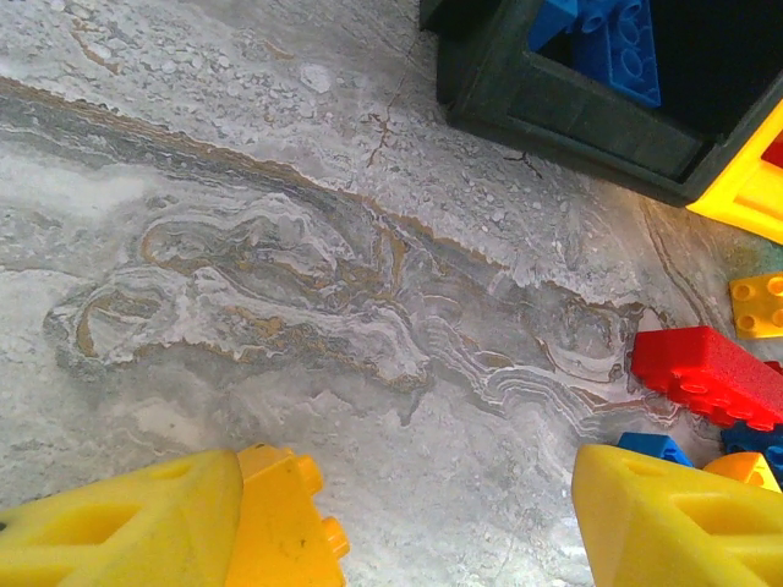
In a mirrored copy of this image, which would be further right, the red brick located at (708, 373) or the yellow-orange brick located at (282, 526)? the yellow-orange brick
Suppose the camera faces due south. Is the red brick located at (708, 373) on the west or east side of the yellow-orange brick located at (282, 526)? west
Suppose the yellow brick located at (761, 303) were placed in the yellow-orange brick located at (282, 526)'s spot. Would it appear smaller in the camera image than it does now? no
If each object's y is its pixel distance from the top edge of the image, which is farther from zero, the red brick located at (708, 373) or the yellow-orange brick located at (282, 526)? the yellow-orange brick
